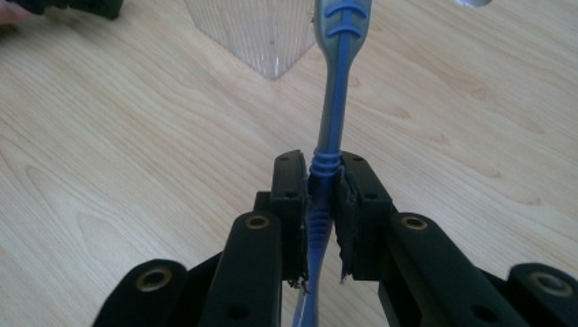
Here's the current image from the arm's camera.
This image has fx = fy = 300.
Looking at point column 26, row 82 and the cup seen at column 252, row 34, the one further back is point column 26, row 82.
Comparing how far point column 357, row 18 and point column 455, row 165 are from the camera, the farther is point column 455, row 165.
Point column 562, row 160 is at a depth of 237 millimeters.
The image puts point column 55, row 305 at a depth of 197 millimeters.
In camera coordinates, point column 146, row 138 has a depth of 237 millimeters.
